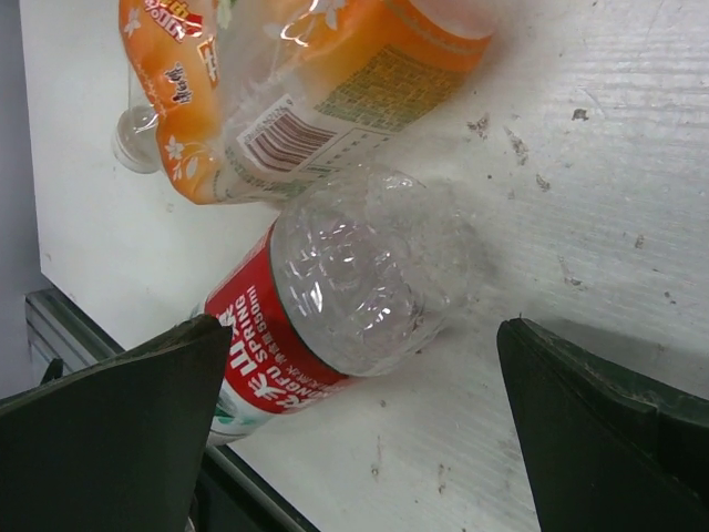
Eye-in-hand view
Determine whether pixel <681, 95> is positioned at a distance of less than 5cm from the camera. Answer: no
Determine whether pixel <438, 118> is positioned at a distance of less than 9cm from the camera. Answer: no
Determine whether pixel <48, 235> is positioned at a distance of less than 110cm from the camera. Answer: yes
Determine whether pixel <309, 235> is positioned at a distance of less than 31cm from the camera. Answer: yes
Determine whether pixel <661, 426> is positioned at a distance of less than 10cm from the camera. Answer: yes
Determine whether pixel <655, 334> is positioned at a distance of less than 18cm from the camera. Answer: yes
What is the distance between the camera and pixel <295, 331> (cm)? Answer: 14.7
